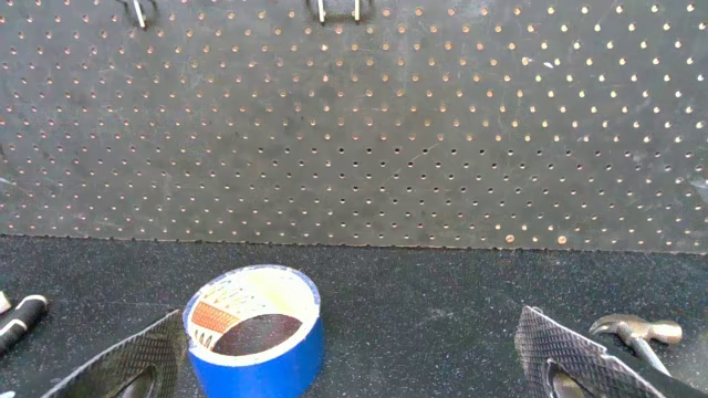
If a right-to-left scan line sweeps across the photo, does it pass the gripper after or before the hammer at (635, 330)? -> after
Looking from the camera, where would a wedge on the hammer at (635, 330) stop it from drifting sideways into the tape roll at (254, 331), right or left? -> left
